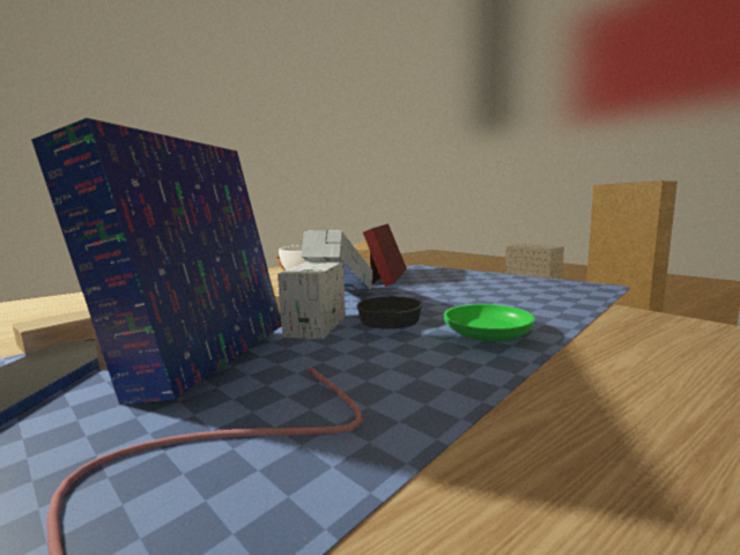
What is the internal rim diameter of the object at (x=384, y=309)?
roughly 2.6 in
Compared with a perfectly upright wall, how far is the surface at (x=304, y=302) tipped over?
roughly 0°
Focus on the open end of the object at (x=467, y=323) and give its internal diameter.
roughly 3.0 in
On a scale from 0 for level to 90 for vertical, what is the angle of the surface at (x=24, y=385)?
roughly 0°
